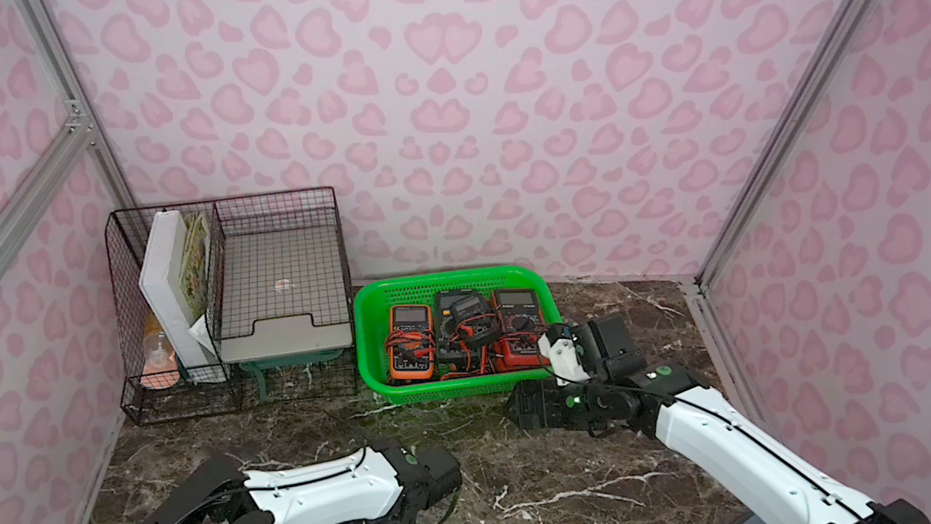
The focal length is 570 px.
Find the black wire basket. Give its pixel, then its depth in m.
(195, 287), 0.976 m
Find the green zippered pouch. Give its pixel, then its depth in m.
(285, 293), 0.934 m
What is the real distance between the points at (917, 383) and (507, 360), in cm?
56.9
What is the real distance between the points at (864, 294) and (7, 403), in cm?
126.8
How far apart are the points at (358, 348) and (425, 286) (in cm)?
20.4
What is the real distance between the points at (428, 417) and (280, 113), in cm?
59.2
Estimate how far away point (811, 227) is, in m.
0.97
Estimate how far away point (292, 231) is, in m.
1.16
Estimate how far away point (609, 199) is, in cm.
111.6
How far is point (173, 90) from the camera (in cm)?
94.6
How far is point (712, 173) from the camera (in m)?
1.07
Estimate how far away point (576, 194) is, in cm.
111.0
